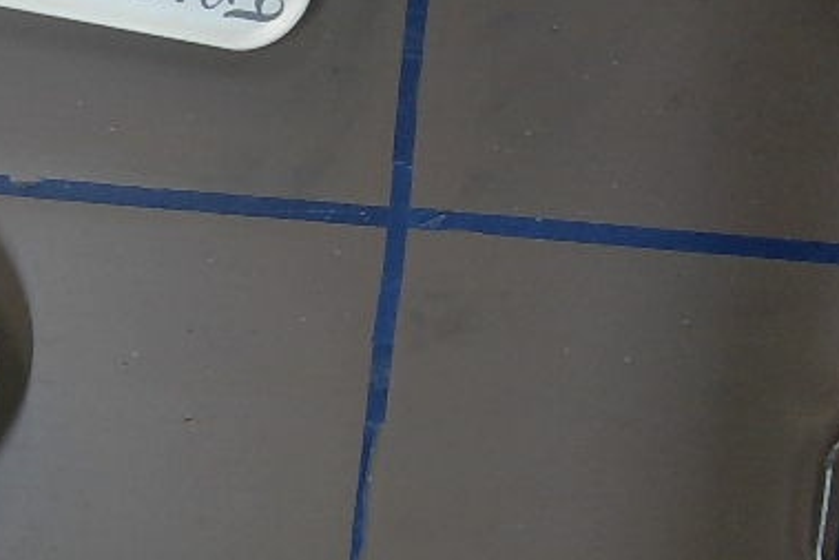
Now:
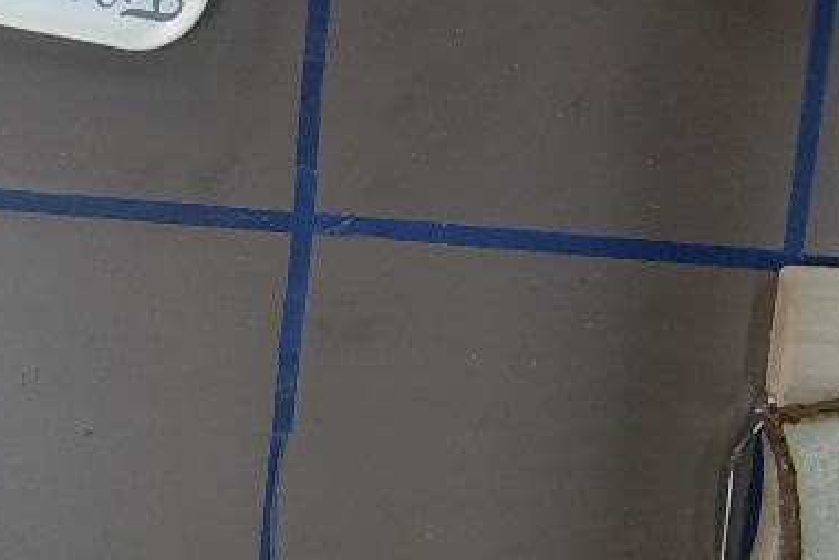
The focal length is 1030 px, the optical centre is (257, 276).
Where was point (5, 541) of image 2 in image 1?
[107, 522]
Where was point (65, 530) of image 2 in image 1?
[164, 513]
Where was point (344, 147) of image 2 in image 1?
[440, 143]
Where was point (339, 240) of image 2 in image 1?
[434, 234]
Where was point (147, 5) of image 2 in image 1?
[249, 6]
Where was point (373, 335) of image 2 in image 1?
[467, 328]
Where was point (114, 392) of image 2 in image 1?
[212, 381]
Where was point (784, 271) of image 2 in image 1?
out of view
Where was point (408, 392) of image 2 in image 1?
[501, 386]
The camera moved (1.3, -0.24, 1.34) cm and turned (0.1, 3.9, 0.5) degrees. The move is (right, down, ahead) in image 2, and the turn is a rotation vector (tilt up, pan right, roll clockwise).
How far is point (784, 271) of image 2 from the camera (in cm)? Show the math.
Same point in image 1: out of view, so can't triangulate
Depth by eye ≈ 49.0 cm
